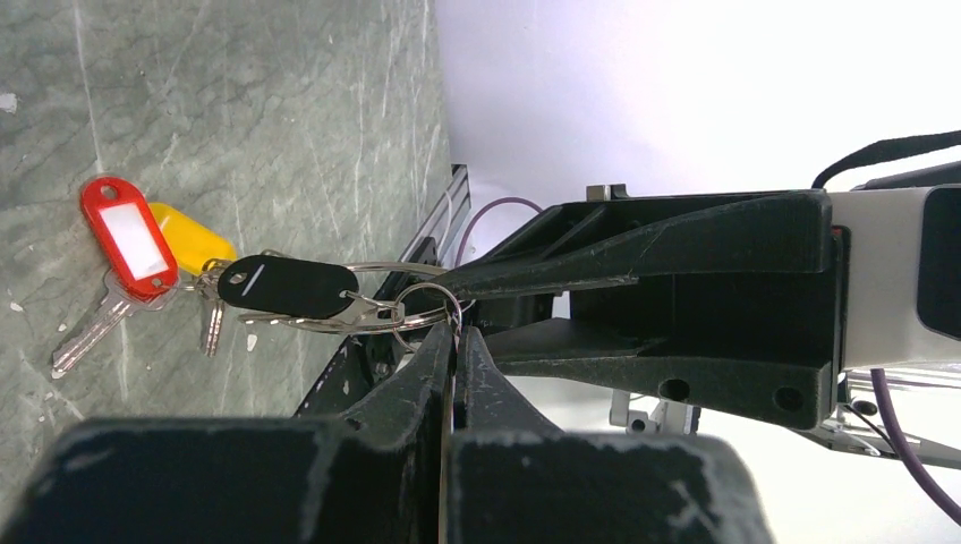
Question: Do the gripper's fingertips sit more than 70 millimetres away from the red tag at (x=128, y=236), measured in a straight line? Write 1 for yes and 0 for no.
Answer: 1

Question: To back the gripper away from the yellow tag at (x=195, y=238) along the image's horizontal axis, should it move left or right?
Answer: right

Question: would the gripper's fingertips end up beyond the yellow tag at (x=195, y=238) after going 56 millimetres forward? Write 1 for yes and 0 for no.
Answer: 0

